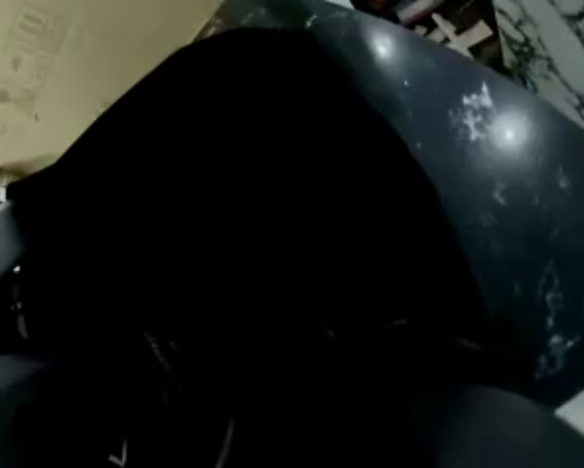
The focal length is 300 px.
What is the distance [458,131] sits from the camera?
13.9 centimetres

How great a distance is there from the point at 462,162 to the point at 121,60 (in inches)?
16.56

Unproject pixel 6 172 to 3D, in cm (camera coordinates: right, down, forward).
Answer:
(-48.7, -9.2, 35.5)

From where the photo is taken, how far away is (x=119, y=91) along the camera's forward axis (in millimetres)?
362

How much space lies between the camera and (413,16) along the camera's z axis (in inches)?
28.27

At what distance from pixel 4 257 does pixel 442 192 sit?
0.185m

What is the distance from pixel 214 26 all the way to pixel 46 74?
0.816 feet

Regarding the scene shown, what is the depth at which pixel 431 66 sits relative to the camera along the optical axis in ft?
0.500

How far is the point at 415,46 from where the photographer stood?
0.160 m

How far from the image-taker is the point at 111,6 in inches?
10.22

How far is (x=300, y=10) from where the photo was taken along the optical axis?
23.2cm

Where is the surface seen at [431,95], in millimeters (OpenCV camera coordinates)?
(77, -68, 150)

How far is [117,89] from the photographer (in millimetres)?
357

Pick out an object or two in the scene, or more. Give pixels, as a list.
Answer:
- hair dryer (233, 251)
